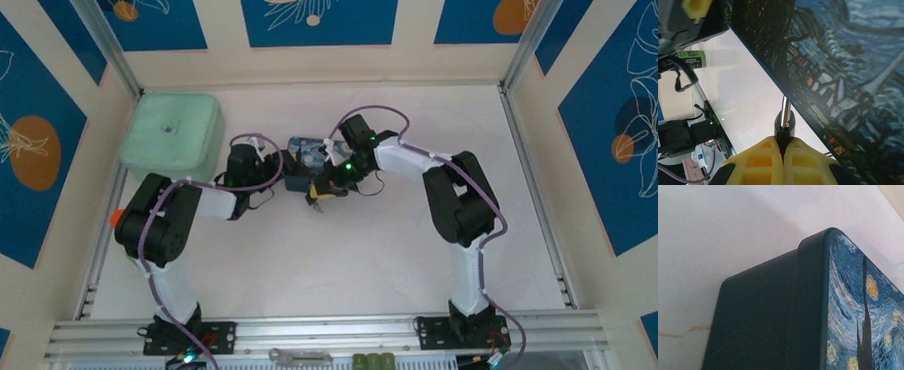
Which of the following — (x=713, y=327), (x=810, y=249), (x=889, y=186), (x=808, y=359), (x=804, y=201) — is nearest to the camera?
(x=808, y=359)

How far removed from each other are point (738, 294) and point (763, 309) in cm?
2.6

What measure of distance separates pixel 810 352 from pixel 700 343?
74 mm

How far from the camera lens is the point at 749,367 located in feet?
0.34

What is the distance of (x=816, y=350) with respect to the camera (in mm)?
81

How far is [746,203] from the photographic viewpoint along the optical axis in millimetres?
185

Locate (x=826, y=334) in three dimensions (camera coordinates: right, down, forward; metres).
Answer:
(0.015, 0.019, 0.083)

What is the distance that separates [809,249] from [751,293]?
0.04 metres

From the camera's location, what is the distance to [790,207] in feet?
0.74

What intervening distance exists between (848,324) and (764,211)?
128 mm

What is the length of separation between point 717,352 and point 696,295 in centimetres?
3.4

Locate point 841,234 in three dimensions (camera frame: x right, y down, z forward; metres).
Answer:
(0.027, -0.019, 0.112)

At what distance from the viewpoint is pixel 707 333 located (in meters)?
0.14

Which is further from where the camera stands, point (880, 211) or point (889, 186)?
point (889, 186)

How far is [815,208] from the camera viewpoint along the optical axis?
0.843 ft

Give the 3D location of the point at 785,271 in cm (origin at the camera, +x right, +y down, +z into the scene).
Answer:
(0.2, -0.3, 11.3)

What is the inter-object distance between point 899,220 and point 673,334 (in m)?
0.49

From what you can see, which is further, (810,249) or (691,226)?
(691,226)

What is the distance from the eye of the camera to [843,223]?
11.73 inches

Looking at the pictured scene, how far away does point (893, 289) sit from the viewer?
0.477ft

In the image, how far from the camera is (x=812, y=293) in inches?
3.64

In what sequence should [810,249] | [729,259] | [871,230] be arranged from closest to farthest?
[810,249] < [729,259] < [871,230]

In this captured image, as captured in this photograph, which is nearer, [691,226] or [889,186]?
[691,226]
